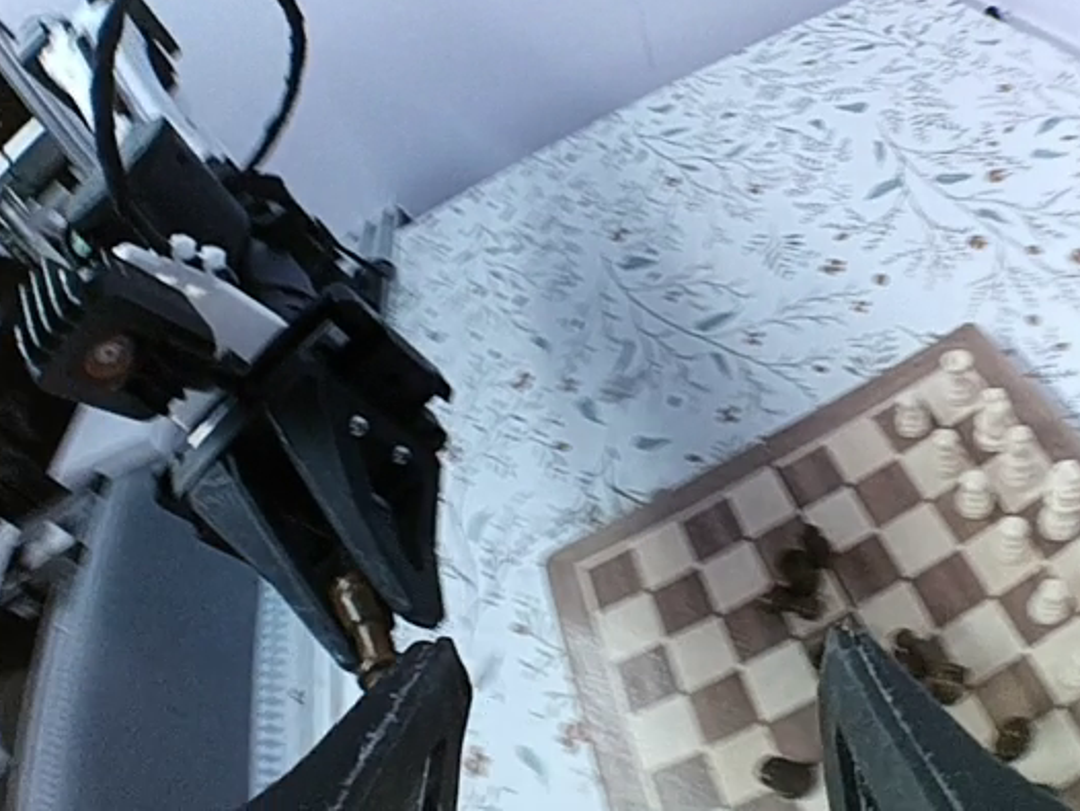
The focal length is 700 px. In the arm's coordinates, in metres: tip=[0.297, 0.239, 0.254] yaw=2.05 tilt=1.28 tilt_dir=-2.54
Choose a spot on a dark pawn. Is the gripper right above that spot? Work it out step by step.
Dark pawn: at (787, 779)
Where the gripper would land: (853, 800)
Offset right in the picture ≈ -0.024 m
Offset up in the picture ≈ 0.011 m
Picture right, in the arm's axes = (cos(yaw), sin(yaw)) = (cos(2.05), sin(2.05)) = (-0.461, 0.887)
Picture up, in the arm's axes = (-sin(yaw), cos(yaw)) = (-0.887, -0.461)
Move = offset right × picture right + offset up × picture up = -0.024 × (-0.461, 0.887) + 0.011 × (-0.887, -0.461) = (0.001, -0.026) m
New position = tip + move = (0.297, 0.239) + (0.001, -0.026) = (0.298, 0.213) m
Length of the move = √(0.001² + (-0.026)²) = 0.026 m
Lined up (within 0.02 m)? 0.026 ≥ 0.02, so no
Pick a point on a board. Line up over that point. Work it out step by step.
Board: at (697, 682)
Where the gripper would land: (853, 800)
Offset right in the picture ≈ -0.063 m
Offset up in the picture ≈ 0.065 m
Picture right, in the arm's axes = (cos(yaw), sin(yaw)) = (cos(2.05), sin(2.05)) = (-0.461, 0.887)
Picture up, in the arm's axes = (-sin(yaw), cos(yaw)) = (-0.887, -0.461)
Move = offset right × picture right + offset up × picture up = -0.063 × (-0.461, 0.887) + 0.065 × (-0.887, -0.461) = (-0.029, -0.086) m
New position = tip + move = (0.297, 0.239) + (-0.029, -0.086) = (0.268, 0.153) m
Length of the move = √((-0.029)² + (-0.086)²) = 0.091 m
Already lined up (within 0.02 m)? 0.091 ≥ 0.02, so no
